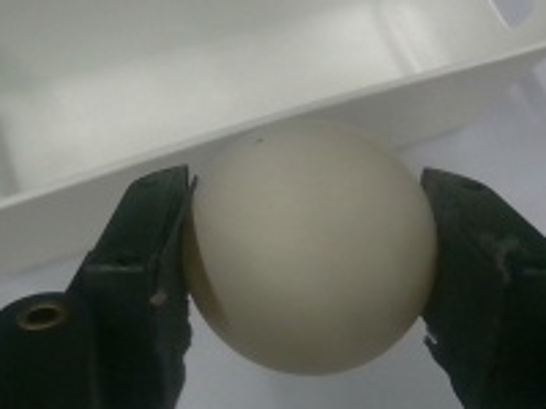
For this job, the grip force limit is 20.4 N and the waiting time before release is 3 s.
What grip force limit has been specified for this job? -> 20.4 N
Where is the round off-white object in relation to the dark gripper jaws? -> The round off-white object is between the two dark gripper jaws.
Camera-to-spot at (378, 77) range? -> The camera is separated from the spot at (378, 77) by 32.6 cm.
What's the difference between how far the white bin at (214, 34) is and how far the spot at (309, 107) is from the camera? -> How much farther the white bin at (214, 34) is than the spot at (309, 107) from the camera: 10.0 cm.
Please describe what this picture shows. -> A dark two-jaw gripper holds a smooth off-white ball in front of a white container on a pale surface.
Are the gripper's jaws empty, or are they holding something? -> Holding something
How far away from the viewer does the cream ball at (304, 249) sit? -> The cream ball at (304, 249) is at a depth of 8.5 cm.
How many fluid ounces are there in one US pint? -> 16 US fluid ounces
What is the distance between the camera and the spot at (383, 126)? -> The camera sees the spot at (383, 126) at a depth of 26.0 cm.
